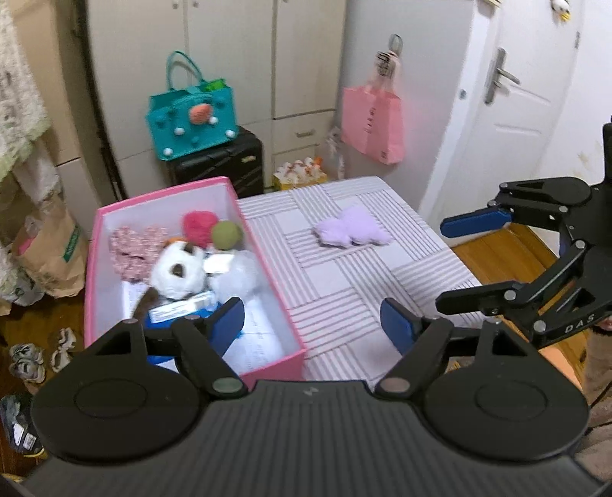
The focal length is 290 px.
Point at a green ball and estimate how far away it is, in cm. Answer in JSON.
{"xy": [226, 233], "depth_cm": 37.2}
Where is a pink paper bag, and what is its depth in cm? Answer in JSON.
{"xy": [373, 121], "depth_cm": 103.8}
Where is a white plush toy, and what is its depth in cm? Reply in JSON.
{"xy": [177, 275], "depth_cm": 32.2}
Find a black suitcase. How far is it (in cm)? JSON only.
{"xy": [239, 159], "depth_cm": 98.6}
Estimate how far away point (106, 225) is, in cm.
34.4
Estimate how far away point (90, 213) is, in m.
1.043
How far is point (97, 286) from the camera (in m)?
0.262
